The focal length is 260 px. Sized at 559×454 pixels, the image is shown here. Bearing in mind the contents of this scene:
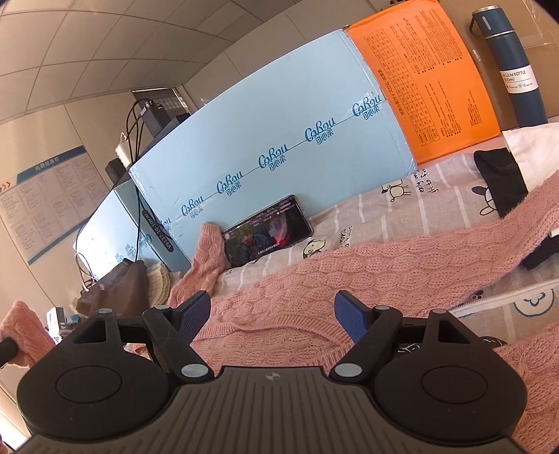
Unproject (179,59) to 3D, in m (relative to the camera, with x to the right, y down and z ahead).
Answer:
(-1.281, -2.437, 2.897)

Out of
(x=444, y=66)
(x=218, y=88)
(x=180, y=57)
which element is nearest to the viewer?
(x=444, y=66)

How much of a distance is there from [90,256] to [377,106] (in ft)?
2.864

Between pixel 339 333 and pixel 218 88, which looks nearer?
pixel 339 333

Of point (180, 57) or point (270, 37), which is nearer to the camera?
point (180, 57)

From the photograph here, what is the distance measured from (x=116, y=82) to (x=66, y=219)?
6.018 ft

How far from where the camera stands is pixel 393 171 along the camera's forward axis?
388 millimetres

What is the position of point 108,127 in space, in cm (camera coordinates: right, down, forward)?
(-189.1, -122.9, 243.9)

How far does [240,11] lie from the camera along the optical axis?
2.421 meters

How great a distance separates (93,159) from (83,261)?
6.935 feet

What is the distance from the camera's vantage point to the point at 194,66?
3.432 meters

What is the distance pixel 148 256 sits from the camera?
561 millimetres

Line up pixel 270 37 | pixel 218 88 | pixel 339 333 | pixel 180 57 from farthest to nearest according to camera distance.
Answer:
pixel 218 88 → pixel 270 37 → pixel 180 57 → pixel 339 333

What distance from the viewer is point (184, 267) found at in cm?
59.2

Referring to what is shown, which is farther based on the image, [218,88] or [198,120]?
[218,88]

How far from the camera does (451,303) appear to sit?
0.474 feet

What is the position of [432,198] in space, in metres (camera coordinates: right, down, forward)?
(0.177, -0.038, 0.246)

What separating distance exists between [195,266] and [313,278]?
0.851 feet

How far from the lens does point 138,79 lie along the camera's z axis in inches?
107.37

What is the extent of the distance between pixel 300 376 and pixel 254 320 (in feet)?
0.744

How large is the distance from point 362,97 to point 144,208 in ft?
1.629

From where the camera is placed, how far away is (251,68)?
3.441 m

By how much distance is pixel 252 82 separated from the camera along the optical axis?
35.9 centimetres
